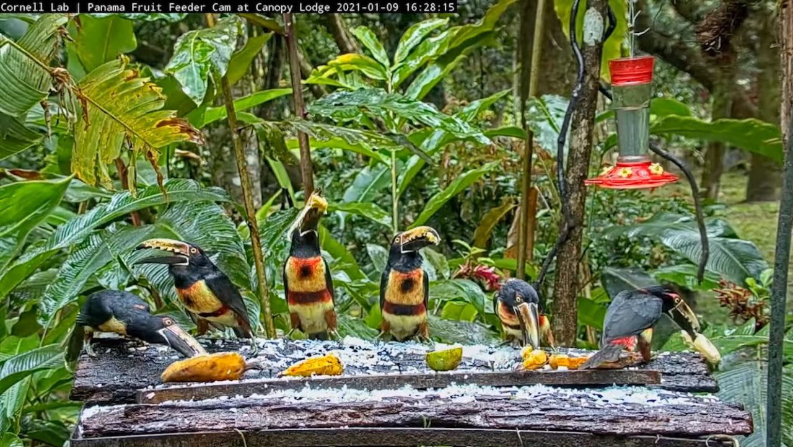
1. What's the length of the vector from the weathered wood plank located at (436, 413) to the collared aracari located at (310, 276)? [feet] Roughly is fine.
2
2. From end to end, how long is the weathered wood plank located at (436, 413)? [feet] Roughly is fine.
4
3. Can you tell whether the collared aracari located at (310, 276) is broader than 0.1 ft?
Yes.
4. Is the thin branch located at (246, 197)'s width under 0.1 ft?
Yes.
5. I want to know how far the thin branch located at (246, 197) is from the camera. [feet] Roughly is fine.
9
